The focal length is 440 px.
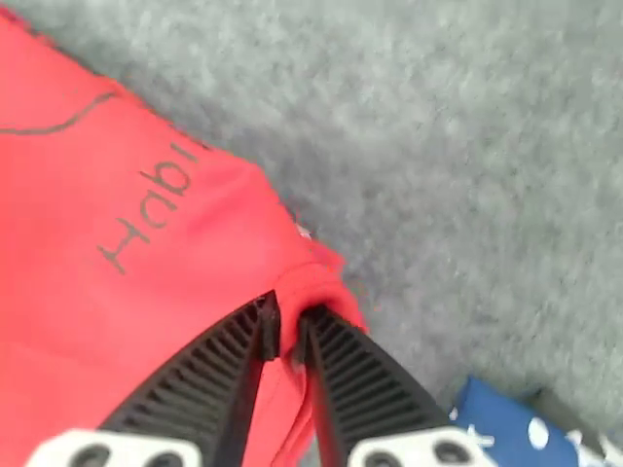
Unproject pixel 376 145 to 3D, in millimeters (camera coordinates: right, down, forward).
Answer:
(22, -36, 178)

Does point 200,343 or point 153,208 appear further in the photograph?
point 153,208

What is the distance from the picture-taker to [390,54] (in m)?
0.171

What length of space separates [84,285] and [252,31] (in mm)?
114

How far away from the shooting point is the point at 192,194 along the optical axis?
0.159m

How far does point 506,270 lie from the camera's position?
0.194 metres

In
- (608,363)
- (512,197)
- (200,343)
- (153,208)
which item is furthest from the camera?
(608,363)

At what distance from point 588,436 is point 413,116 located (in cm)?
16.5

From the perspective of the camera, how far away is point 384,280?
0.623 ft

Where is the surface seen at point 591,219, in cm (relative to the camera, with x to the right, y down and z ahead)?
(11.8, -0.6, 19.3)

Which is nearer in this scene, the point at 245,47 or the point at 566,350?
the point at 245,47

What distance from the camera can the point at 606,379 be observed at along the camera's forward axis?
0.212m

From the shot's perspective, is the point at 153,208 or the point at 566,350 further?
the point at 566,350

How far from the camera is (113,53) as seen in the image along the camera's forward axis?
161 millimetres

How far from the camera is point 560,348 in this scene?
0.674 ft

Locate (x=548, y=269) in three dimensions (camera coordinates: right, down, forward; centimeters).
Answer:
(10.1, 1.6, 19.6)

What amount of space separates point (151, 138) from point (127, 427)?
0.346ft

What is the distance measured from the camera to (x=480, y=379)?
0.640 feet

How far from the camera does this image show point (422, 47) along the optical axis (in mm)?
171

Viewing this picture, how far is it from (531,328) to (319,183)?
11.8 centimetres

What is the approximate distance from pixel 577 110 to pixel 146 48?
0.172 meters

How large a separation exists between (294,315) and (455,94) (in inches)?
4.41

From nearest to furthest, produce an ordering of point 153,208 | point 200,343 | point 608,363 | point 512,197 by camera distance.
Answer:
point 200,343, point 153,208, point 512,197, point 608,363
